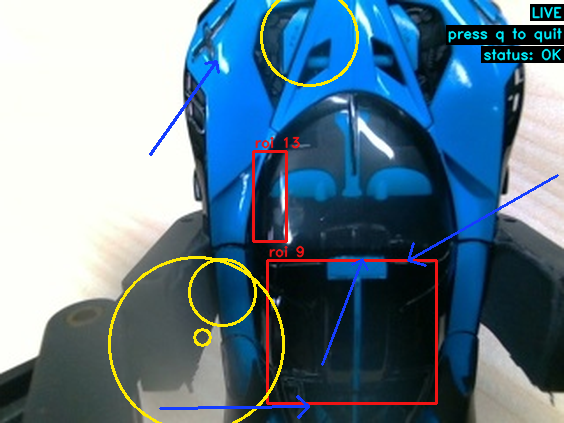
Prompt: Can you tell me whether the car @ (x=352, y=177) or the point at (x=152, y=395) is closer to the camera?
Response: The car @ (x=352, y=177)

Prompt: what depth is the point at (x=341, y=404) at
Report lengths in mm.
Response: 74 mm

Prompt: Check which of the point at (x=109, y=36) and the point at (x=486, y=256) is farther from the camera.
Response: The point at (x=109, y=36)

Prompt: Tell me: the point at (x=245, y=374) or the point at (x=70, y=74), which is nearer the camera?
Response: The point at (x=245, y=374)

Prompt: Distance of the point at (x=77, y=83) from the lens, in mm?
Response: 170 mm

